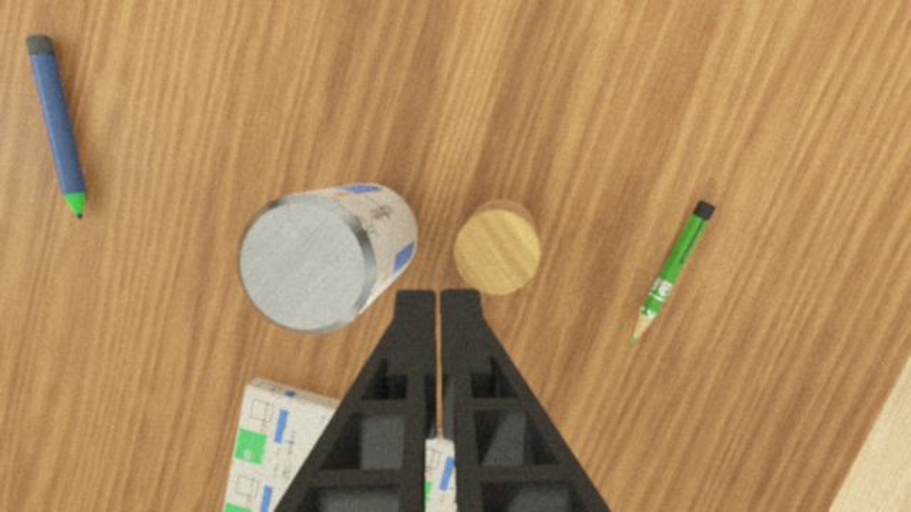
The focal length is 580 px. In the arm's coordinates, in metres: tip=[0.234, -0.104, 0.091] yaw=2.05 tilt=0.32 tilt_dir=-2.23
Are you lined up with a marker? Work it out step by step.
Marker: at (57, 120)
Spot straight below the gripper: (477, 240)
Offset right in the image: about -0.277 m
Offset up in the image: about 0.070 m
Image right, in the arm's axes = (cos(yaw), sin(yaw)) = (cos(2.05), sin(2.05)) = (-0.461, 0.887)
Image up, in the arm's axes = (-sin(yaw), cos(yaw)) = (-0.887, -0.461)
Move = offset right * image right + offset up * image up = -0.277 * (-0.461, 0.887) + 0.070 * (-0.887, -0.461) = (0.066, -0.278) m
Target = tip + move = (0.234, -0.104) + (0.066, -0.278) = (0.300, -0.382) m
Distance to move = sqrt(0.066^2 + (-0.278)^2) = 0.286 m
Lined up (within 0.02 m)? 0.286 >= 0.02, so no
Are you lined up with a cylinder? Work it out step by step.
Cylinder: at (497, 248)
Spot straight below the gripper: (477, 240)
Offset right in the image: about 0.010 m
Offset up in the image: about -0.004 m
Image right, in the arm's axes = (cos(yaw), sin(yaw)) = (cos(2.05), sin(2.05)) = (-0.461, 0.887)
Image up, in the arm's axes = (-sin(yaw), cos(yaw)) = (-0.887, -0.461)
Move = offset right * image right + offset up * image up = 0.010 * (-0.461, 0.887) + (-0.004) * (-0.887, -0.461) = (-0.001, 0.011) m
Target = tip + move = (0.234, -0.104) + (-0.001, 0.011) = (0.233, -0.093) m
Distance to move = sqrt((-0.001)^2 + 0.011^2) = 0.011 m
Lined up (within 0.02 m)? 0.011 < 0.02, so yes
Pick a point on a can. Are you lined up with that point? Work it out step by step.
Can: at (325, 255)
Spot straight below the gripper: (477, 240)
Offset right in the image: about -0.065 m
Offset up in the image: about -0.001 m
Image right, in the arm's axes = (cos(yaw), sin(yaw)) = (cos(2.05), sin(2.05)) = (-0.461, 0.887)
Image up, in the arm's axes = (-sin(yaw), cos(yaw)) = (-0.887, -0.461)
Move = offset right * image right + offset up * image up = -0.065 * (-0.461, 0.887) + (-0.001) * (-0.887, -0.461) = (0.031, -0.057) m
Target = tip + move = (0.234, -0.104) + (0.031, -0.057) = (0.265, -0.161) m
Distance to move = sqrt(0.031^2 + (-0.057)^2) = 0.065 m
Lined up (within 0.02 m)? 0.065 >= 0.02, so no
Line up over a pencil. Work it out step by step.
Pencil: at (673, 266)
Spot straight below the gripper: (477, 240)
Offset right in the image: about 0.115 m
Offset up in the image: about -0.025 m
Image right, in the arm's axes = (cos(yaw), sin(yaw)) = (cos(2.05), sin(2.05)) = (-0.461, 0.887)
Image up, in the arm's axes = (-sin(yaw), cos(yaw)) = (-0.887, -0.461)
Move = offset right * image right + offset up * image up = 0.115 * (-0.461, 0.887) + (-0.025) * (-0.887, -0.461) = (-0.031, 0.114) m
Target = tip + move = (0.234, -0.104) + (-0.031, 0.114) = (0.203, 0.010) m
Distance to move = sqrt((-0.031)^2 + 0.114^2) = 0.118 m
Lined up before the move (within 0.02 m)? 0.118 >= 0.02, so no
